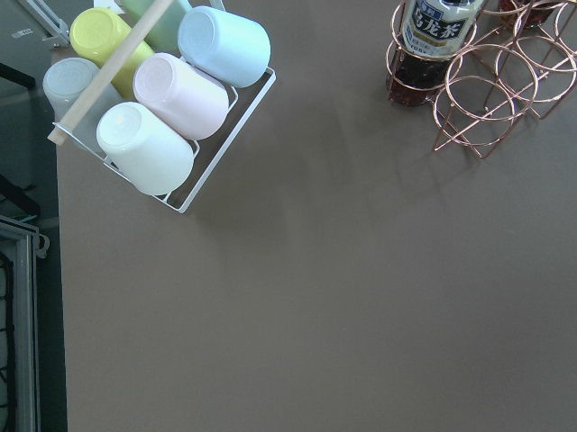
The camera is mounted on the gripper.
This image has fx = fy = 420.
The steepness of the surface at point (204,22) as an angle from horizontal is 26°.
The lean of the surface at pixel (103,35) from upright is 81°.
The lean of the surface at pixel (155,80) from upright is 77°.
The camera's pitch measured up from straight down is 16°.
